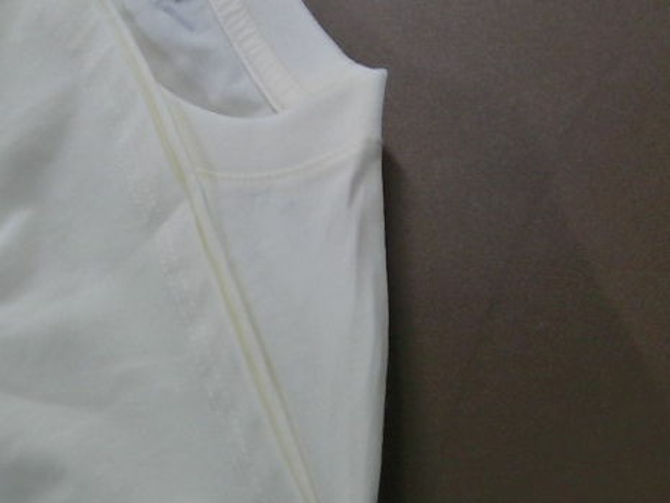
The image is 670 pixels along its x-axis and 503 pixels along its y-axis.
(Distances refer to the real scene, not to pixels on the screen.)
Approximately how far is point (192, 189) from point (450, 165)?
0.089 metres

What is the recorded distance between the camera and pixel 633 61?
0.708 feet

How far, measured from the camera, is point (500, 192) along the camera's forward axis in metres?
0.217

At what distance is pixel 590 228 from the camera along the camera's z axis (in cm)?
21.1

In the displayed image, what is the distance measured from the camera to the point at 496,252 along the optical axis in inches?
8.46

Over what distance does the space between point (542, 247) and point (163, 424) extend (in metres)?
0.139

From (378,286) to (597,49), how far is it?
4.09 inches

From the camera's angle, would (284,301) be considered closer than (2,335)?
Yes

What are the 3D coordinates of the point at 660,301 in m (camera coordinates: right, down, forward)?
(0.098, 0.015, 0.206)

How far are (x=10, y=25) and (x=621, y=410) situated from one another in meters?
0.255

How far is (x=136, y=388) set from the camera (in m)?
0.230

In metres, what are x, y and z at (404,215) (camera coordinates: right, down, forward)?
(0.023, -0.012, 0.221)

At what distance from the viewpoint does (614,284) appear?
0.208m

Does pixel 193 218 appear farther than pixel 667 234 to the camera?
Yes

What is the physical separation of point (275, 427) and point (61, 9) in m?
0.175

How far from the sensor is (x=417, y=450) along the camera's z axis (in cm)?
21.2

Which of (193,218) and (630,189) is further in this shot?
(193,218)

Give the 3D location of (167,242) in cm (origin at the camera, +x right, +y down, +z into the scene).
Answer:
(-5.9, -0.3, 23.3)

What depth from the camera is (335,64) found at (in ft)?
0.755

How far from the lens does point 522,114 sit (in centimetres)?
21.9

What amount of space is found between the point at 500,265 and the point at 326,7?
0.352ft
